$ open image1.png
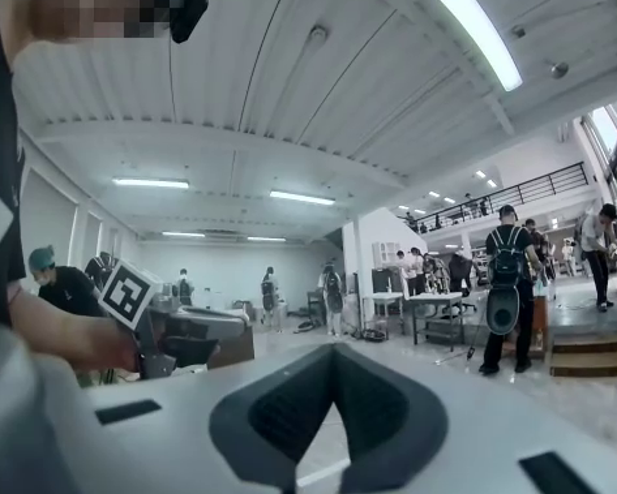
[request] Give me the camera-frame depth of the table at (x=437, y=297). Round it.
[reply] approx. 2.4 m
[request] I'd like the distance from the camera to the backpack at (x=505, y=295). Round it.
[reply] approx. 1.3 m
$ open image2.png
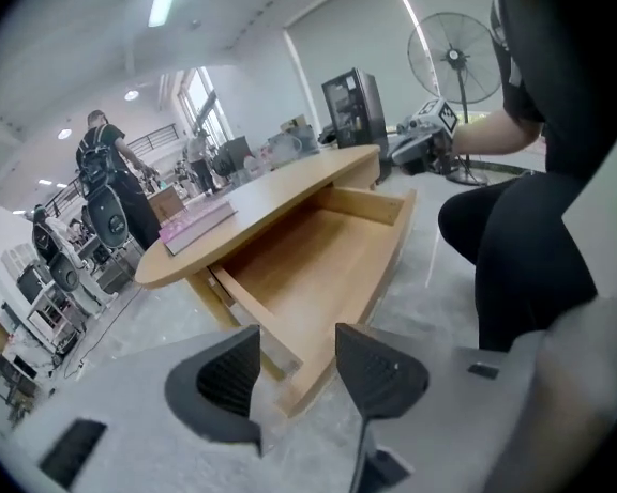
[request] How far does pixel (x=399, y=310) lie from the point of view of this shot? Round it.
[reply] approx. 0.5 m
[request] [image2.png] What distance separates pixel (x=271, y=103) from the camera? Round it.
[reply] approx. 2.3 m
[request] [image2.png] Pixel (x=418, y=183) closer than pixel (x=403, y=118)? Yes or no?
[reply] yes
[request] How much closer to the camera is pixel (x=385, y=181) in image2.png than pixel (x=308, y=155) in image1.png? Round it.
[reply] 1.0 m
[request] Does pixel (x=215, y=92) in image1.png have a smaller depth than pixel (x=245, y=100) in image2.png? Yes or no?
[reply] yes
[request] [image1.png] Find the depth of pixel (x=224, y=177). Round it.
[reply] approx. 3.1 m
